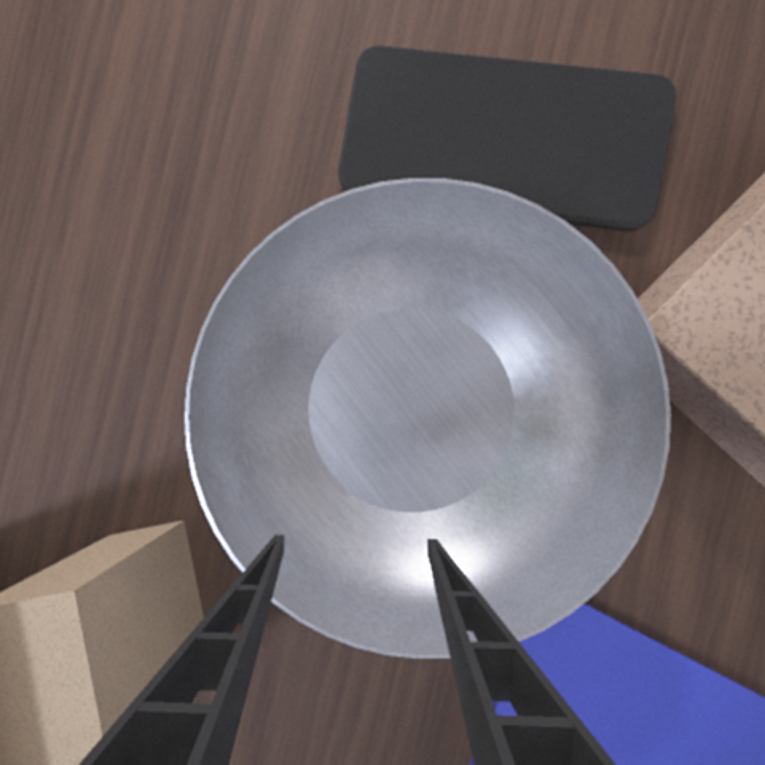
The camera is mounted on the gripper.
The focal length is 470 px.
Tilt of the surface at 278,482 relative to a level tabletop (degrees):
40°
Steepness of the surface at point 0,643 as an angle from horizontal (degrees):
0°
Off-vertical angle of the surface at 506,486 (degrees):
59°
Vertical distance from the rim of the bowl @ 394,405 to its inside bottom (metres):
0.054 metres
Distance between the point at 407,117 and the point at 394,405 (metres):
0.140 metres
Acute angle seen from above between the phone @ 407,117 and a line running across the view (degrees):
10°
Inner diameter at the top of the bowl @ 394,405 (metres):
0.172 metres
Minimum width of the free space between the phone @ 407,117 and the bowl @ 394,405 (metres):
0.033 metres
